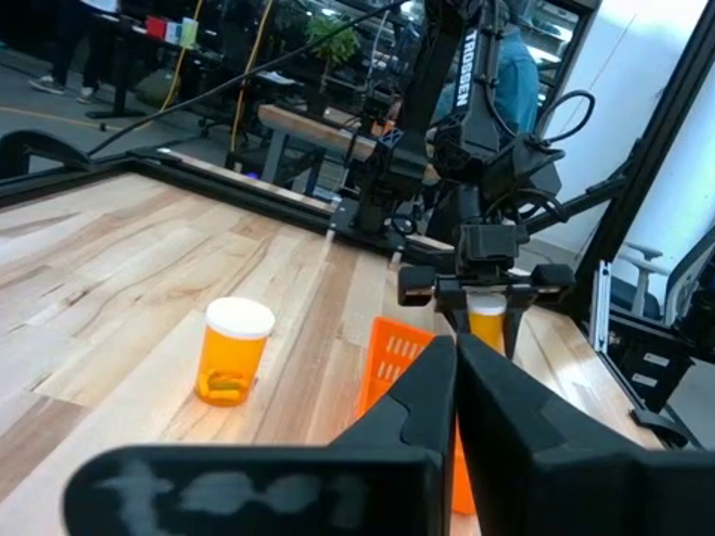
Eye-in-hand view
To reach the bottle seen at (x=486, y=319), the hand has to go right.
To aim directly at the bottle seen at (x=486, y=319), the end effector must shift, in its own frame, down.
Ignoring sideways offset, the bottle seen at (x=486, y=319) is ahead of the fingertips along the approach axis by 36 centimetres.
